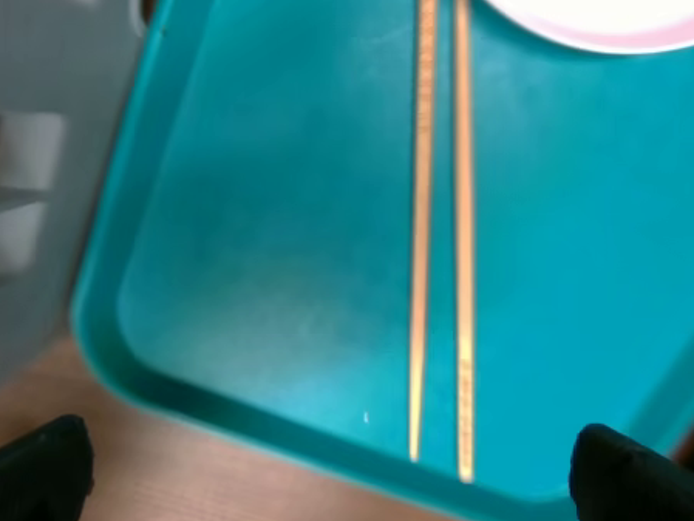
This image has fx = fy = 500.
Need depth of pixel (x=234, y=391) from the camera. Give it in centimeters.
26.1
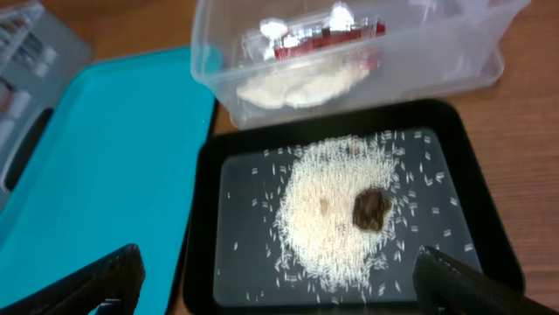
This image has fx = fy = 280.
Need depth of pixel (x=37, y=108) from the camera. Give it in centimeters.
45.9
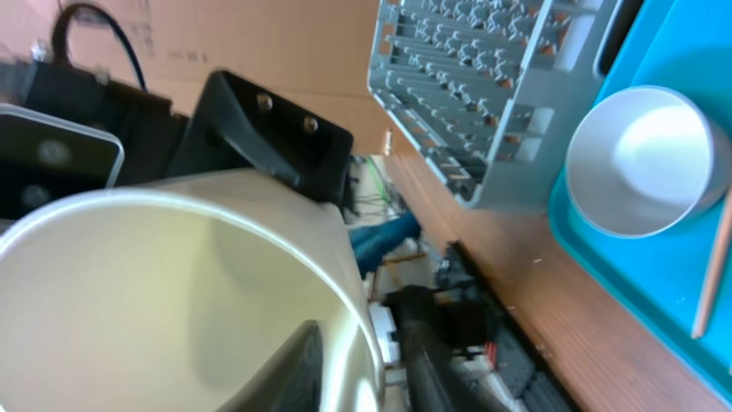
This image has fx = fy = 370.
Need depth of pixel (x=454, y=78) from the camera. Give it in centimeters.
52.6
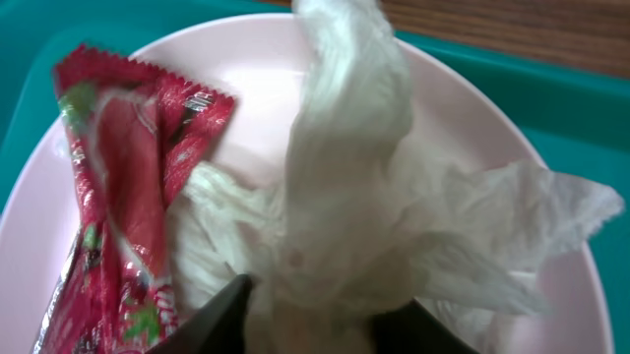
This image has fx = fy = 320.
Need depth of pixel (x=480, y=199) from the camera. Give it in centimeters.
8.3
